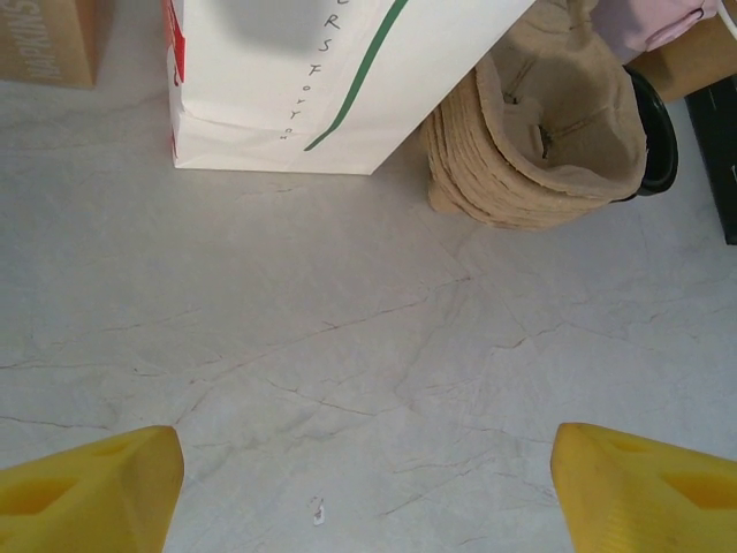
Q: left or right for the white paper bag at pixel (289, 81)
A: left
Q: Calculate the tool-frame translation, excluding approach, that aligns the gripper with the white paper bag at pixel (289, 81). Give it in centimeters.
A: left by 2.8 cm, up by 6.5 cm
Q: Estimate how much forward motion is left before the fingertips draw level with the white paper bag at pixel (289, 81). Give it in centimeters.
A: roughly 11.6 cm
